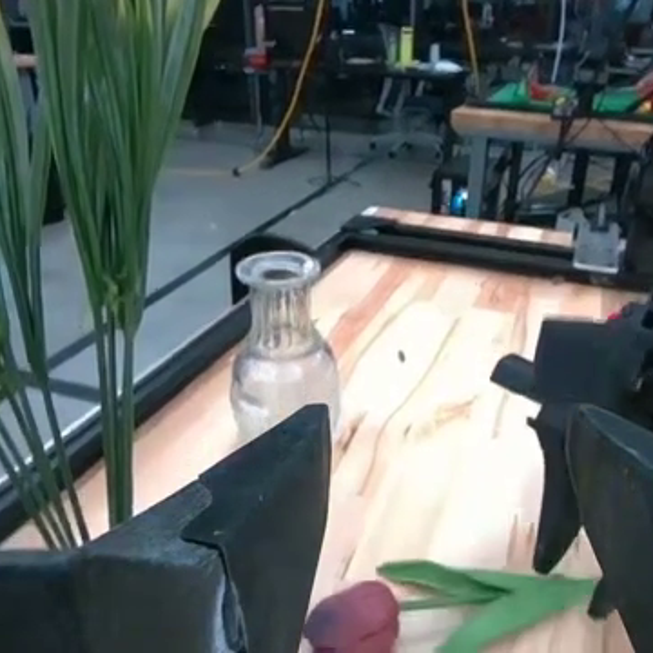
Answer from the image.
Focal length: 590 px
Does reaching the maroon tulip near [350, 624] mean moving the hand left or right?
left

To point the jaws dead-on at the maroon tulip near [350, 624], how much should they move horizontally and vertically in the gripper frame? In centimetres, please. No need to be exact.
3 centimetres to the left; 16 centimetres down

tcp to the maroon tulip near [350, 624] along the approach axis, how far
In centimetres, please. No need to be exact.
roughly 11 centimetres

